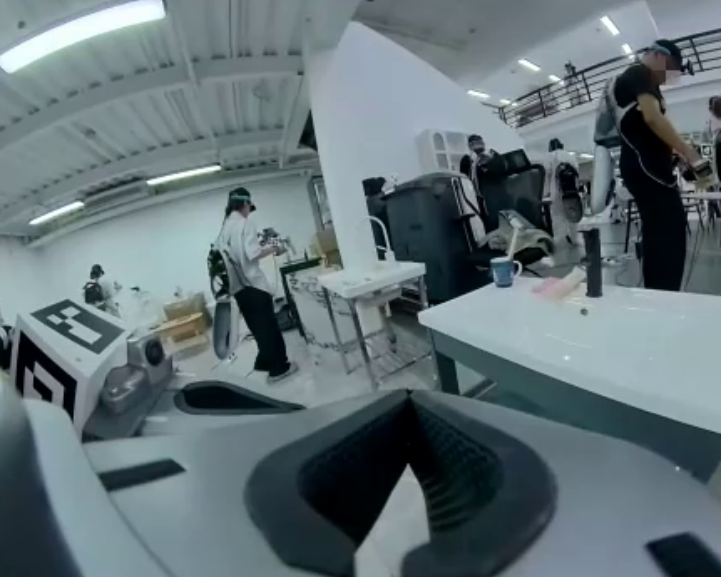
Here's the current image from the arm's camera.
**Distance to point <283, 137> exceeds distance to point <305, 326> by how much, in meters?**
1.17 m.

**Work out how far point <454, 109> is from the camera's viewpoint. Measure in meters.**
3.11 m.

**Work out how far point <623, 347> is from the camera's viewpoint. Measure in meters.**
0.30 m.

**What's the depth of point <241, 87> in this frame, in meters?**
2.27 m.

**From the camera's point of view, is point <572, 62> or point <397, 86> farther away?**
Point <572, 62>.

